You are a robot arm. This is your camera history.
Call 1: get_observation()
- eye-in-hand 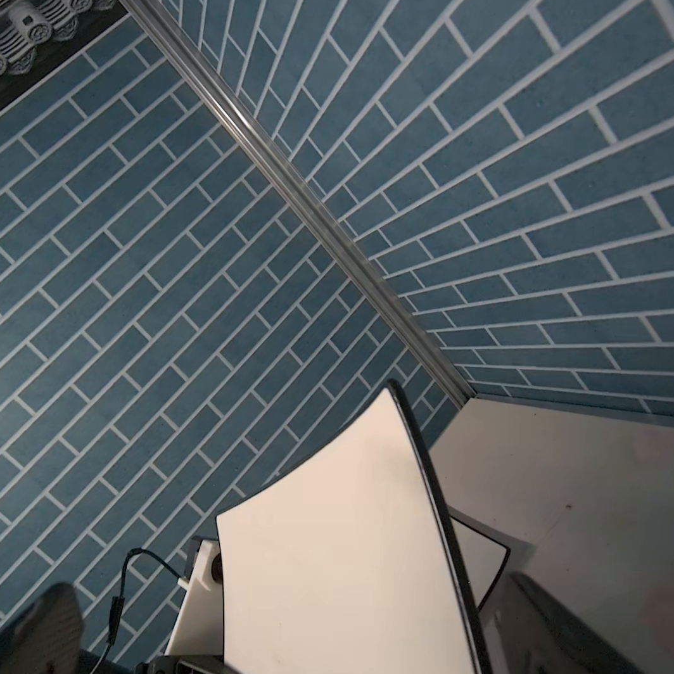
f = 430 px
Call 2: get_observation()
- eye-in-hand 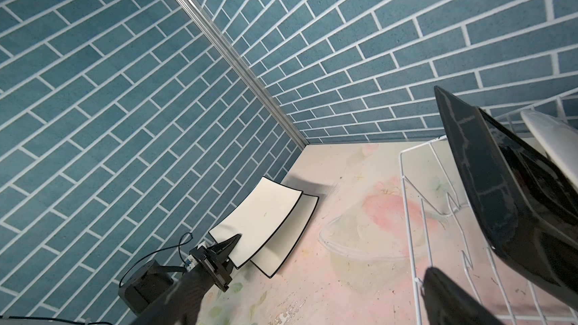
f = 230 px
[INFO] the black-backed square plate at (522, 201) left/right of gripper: right
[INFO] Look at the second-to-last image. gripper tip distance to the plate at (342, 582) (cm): 9.7
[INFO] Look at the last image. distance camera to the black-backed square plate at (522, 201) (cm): 17.2
